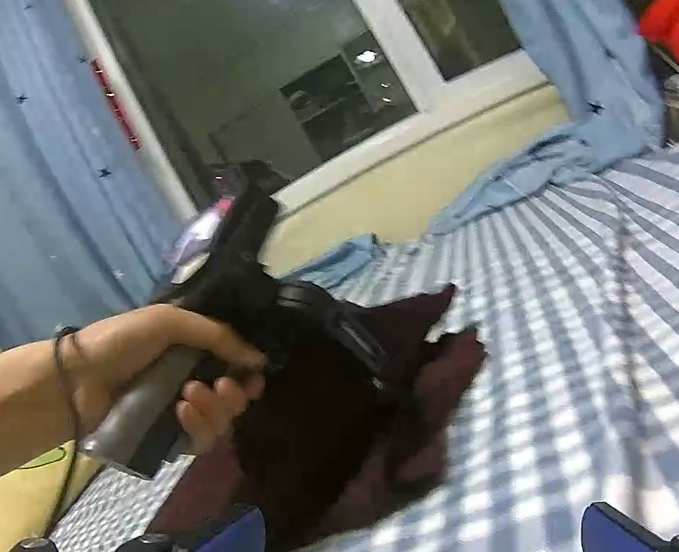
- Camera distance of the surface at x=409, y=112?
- The camera is 1.574 metres from the surface at x=409, y=112.
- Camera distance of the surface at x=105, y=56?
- The camera is 1.670 metres from the surface at x=105, y=56.
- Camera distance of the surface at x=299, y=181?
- The camera is 1.597 metres from the surface at x=299, y=181.
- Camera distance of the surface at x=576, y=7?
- The camera is 1.055 metres from the surface at x=576, y=7.
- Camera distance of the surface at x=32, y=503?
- The camera is 0.825 metres from the surface at x=32, y=503.
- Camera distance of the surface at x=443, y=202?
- The camera is 1.494 metres from the surface at x=443, y=202.
